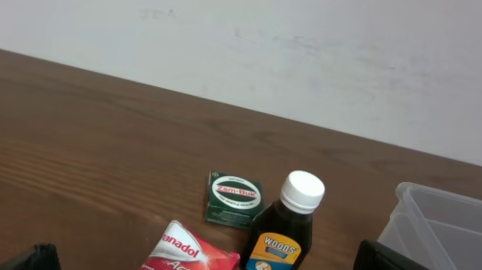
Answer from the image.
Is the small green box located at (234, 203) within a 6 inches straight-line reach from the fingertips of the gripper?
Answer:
No
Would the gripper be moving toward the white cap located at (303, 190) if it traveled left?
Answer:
No
